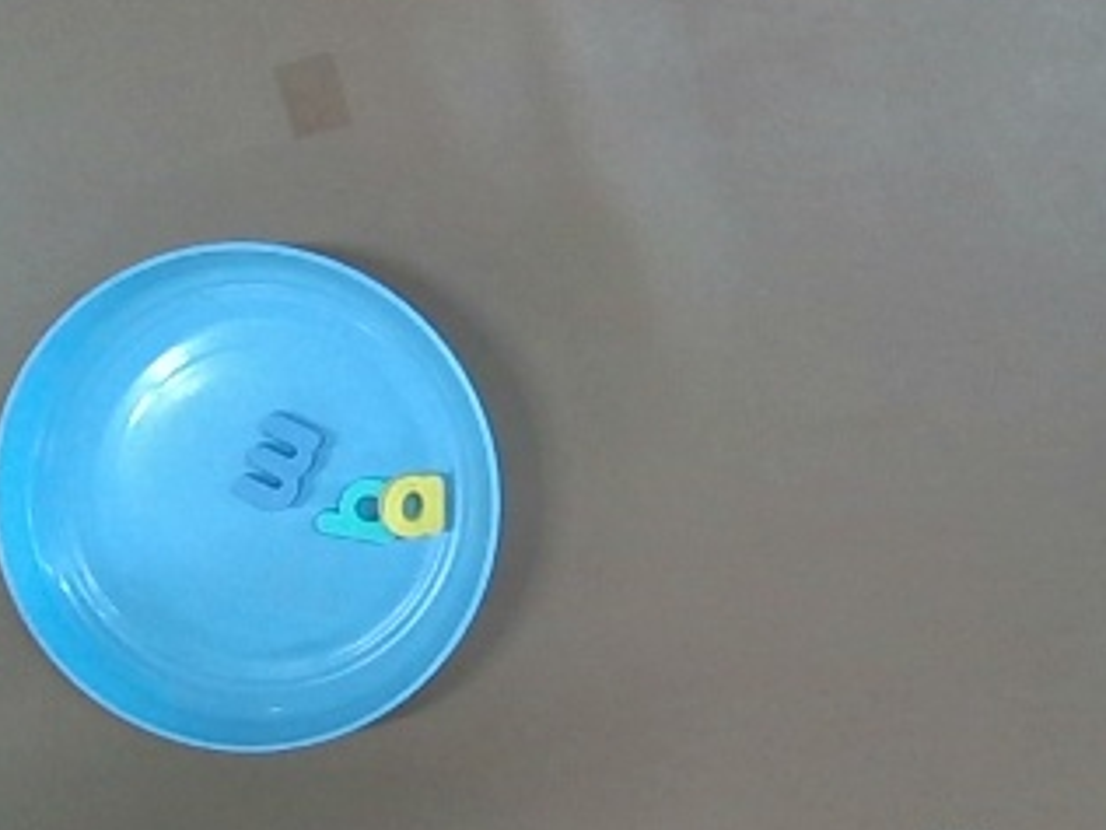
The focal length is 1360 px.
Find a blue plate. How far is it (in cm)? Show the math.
Pixel: (229, 393)
Edge pixels: (245, 246), (245, 751)
Size in the image = 751 - 246 = 505 px
Physical size: about 19.7 cm
Distance from the camera = focal length * physical size / size in the image = 1360 * 19.7 / 505 = 53.1 cm
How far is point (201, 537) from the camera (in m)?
0.542
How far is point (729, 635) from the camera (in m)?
0.548
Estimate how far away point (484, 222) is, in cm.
53.8
